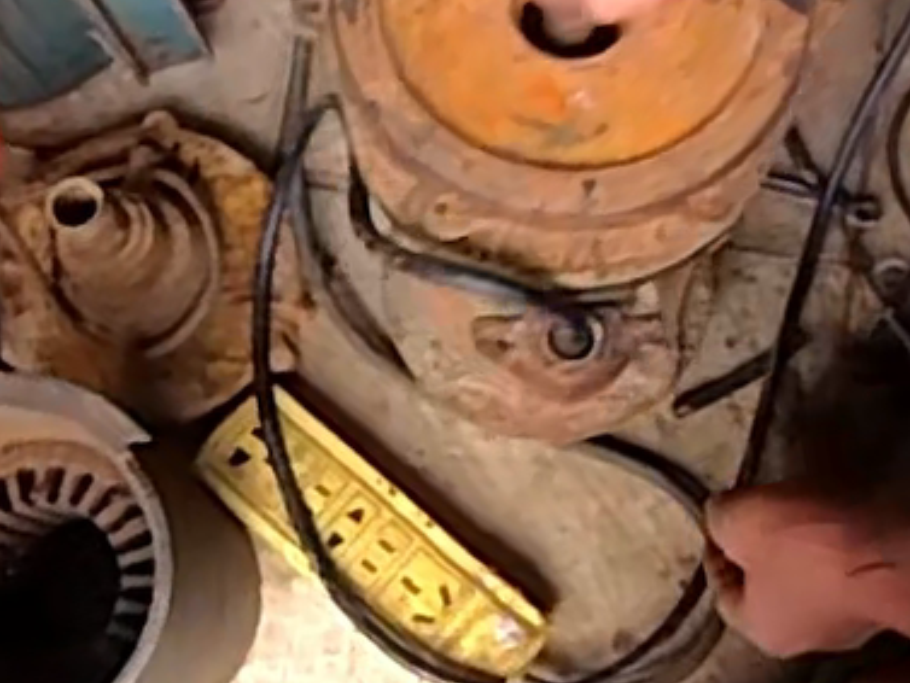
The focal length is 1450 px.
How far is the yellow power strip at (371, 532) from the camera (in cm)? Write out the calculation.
Edge pixels: (222, 421), (521, 675)
Actual span ≈ 19.4 cm
Span in pixels = √((521 - 222)² + (675 - 421)²) = 392 px
Depth = focal length · actual span / span in pixels = 1450 · 19.4 / 392 = 71.8 cm
